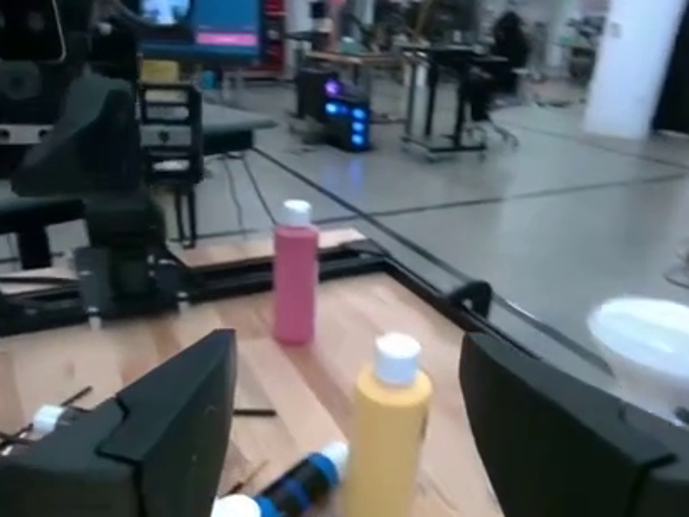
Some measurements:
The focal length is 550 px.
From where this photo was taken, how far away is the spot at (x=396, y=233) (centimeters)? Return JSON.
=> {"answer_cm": 332}
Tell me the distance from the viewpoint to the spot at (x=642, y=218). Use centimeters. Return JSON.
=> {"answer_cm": 386}
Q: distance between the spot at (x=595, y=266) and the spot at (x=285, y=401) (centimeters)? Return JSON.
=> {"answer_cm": 289}
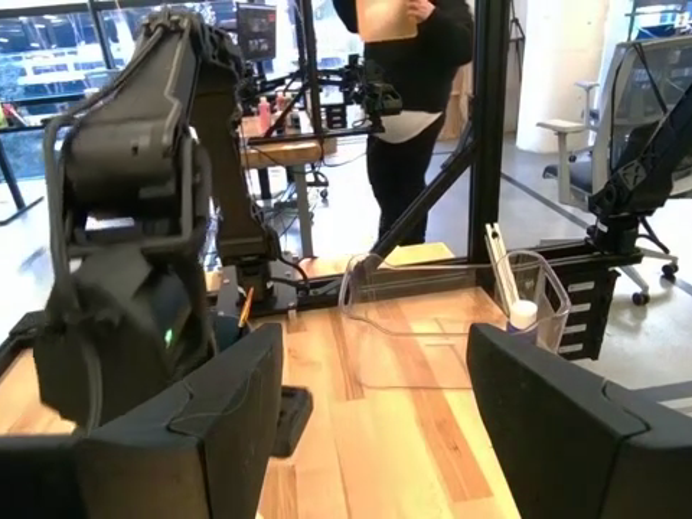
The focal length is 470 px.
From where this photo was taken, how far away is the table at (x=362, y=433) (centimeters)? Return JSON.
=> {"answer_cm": 50}
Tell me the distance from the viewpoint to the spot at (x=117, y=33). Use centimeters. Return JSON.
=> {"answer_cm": 408}
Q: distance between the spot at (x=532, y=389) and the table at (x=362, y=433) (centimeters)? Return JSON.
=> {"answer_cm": 45}
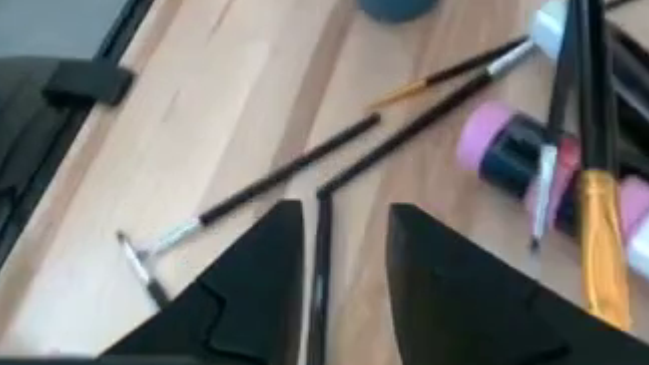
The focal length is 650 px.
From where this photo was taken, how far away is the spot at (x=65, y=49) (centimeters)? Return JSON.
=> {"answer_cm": 165}
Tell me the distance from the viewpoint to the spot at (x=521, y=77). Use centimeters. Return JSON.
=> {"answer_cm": 32}
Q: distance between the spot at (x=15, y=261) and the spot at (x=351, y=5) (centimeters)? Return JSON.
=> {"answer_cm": 24}
